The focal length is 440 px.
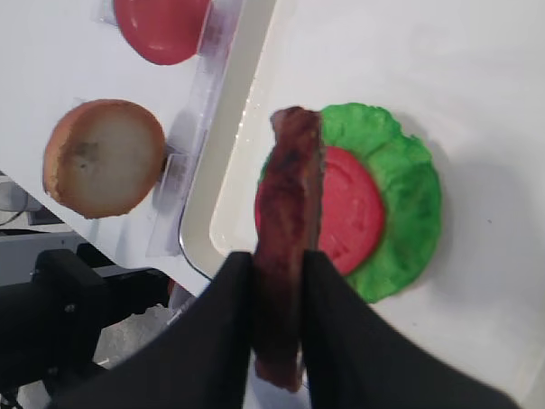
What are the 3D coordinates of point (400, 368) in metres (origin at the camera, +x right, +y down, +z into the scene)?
(0.019, 0.024, 0.066)

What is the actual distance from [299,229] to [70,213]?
0.422 meters

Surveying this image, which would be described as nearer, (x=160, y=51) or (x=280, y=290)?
(x=280, y=290)

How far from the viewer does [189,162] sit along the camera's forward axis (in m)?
0.356

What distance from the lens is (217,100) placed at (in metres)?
0.322

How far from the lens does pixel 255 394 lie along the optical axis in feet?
1.108

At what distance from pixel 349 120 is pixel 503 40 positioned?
0.091 m

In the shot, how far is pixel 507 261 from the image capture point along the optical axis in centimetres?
23.6

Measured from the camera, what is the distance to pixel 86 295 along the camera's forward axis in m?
0.446

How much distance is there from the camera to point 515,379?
0.235 meters

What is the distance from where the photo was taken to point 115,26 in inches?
16.54

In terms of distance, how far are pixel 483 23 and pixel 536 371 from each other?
0.187 metres

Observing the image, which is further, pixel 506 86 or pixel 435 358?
pixel 506 86

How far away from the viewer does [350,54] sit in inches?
11.26

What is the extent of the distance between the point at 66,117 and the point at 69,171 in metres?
0.037

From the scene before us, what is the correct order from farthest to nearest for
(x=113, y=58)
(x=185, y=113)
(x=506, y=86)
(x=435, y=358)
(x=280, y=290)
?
(x=113, y=58) → (x=185, y=113) → (x=506, y=86) → (x=280, y=290) → (x=435, y=358)

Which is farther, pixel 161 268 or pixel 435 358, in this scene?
pixel 161 268

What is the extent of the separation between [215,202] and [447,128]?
0.598 ft

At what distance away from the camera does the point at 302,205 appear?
110mm

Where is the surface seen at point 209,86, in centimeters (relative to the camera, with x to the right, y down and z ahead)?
(-5.0, -9.5, 35.1)

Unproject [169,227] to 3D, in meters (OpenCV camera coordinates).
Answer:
(-0.083, 0.019, 0.358)

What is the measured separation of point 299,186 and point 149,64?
0.331 meters

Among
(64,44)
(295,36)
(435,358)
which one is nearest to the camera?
(435,358)
